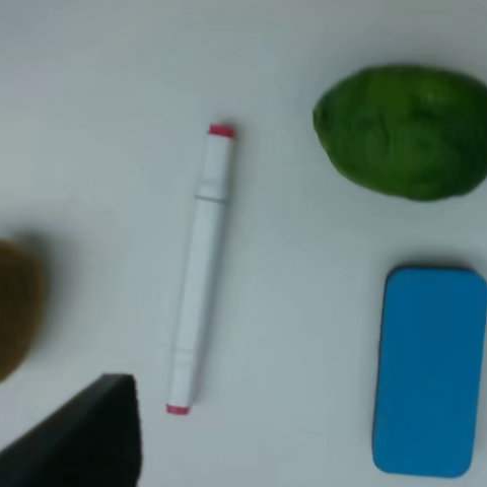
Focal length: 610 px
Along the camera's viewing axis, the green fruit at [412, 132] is 250 millimetres out.
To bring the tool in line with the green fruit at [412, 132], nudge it right.
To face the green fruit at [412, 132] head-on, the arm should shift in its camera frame up.
